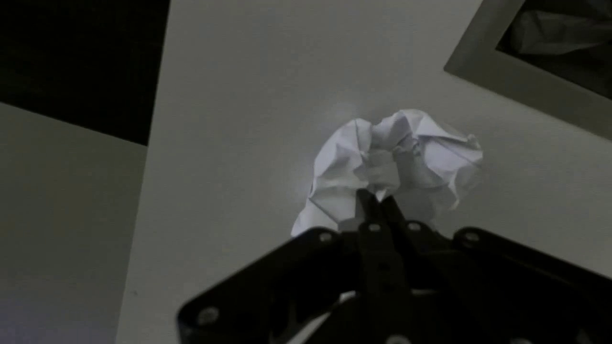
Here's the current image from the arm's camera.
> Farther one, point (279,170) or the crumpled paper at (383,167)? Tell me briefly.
Point (279,170).
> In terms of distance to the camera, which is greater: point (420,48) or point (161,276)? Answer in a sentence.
Point (161,276) sits farther back.
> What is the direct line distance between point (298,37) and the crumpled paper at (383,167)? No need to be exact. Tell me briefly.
Somewhere around 0.07 metres.
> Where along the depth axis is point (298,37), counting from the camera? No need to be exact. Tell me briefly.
Maybe 0.16 metres.
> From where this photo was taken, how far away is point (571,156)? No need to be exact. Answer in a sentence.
That's 0.20 metres.
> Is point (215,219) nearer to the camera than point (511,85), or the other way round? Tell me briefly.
Point (511,85), I think.
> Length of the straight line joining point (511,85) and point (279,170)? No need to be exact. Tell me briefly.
Estimated: 0.13 metres.
